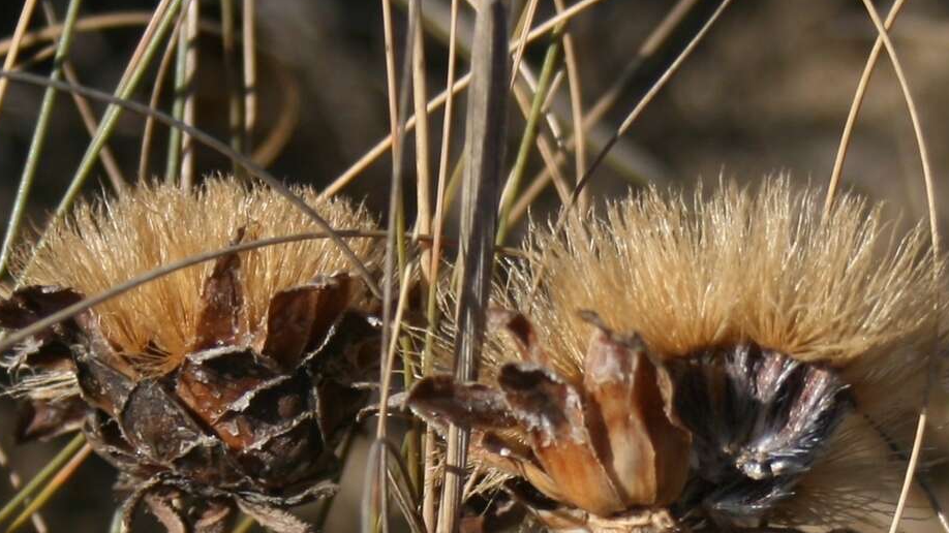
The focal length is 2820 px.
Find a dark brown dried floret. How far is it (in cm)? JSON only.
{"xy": [706, 386], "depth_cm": 18.3}
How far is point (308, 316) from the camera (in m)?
0.188
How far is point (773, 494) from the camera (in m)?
0.181
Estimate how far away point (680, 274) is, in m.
0.184
